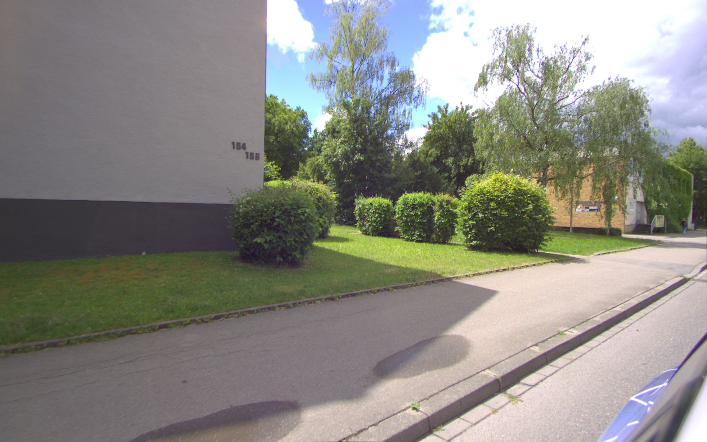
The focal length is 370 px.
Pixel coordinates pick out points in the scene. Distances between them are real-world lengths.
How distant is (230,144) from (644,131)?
25.1m

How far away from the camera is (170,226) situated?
8.13 m

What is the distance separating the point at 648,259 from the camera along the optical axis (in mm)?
12282

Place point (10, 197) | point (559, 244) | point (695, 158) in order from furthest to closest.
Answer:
point (695, 158) → point (559, 244) → point (10, 197)

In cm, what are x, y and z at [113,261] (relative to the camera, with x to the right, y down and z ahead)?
(-429, 78, 667)

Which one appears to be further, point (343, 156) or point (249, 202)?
point (343, 156)

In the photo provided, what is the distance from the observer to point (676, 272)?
954cm

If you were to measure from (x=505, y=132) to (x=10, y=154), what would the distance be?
28076 millimetres

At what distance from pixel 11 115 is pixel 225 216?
399 cm

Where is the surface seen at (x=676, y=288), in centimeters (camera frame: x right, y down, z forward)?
(713, 151, 794)

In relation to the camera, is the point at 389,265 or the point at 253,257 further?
the point at 389,265

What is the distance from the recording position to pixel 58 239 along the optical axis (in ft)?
22.7

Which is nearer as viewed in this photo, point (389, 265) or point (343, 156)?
point (389, 265)

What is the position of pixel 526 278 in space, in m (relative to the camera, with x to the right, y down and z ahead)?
(3.88, 1.30, 7.97)

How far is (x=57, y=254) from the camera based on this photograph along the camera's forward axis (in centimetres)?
691

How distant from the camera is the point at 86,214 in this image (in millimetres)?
7186

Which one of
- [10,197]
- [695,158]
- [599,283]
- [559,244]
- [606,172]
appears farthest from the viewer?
[695,158]

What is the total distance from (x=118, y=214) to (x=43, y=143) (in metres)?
1.73

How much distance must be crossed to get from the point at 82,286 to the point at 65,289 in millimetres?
198

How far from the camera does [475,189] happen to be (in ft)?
42.5

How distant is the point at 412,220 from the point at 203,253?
10.1 metres

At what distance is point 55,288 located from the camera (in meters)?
5.04

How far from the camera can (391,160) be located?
28512 millimetres
